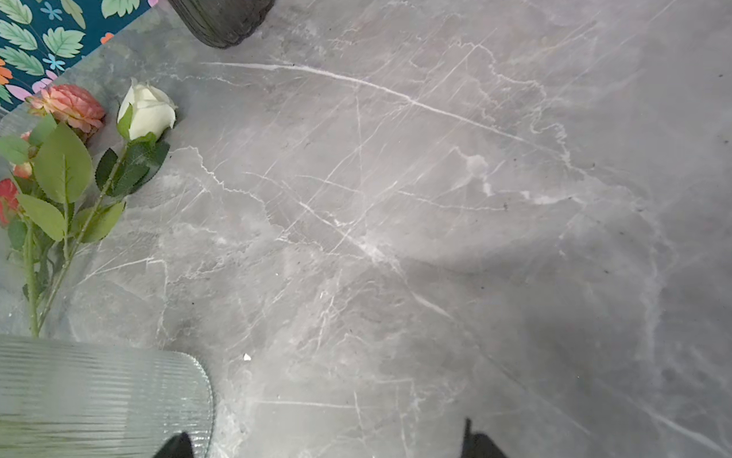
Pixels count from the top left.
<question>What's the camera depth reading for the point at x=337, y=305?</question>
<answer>22.6 centimeters</answer>
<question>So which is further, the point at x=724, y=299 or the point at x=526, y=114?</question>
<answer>the point at x=526, y=114</answer>
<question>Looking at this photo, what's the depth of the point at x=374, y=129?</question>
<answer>26.4 centimeters</answer>
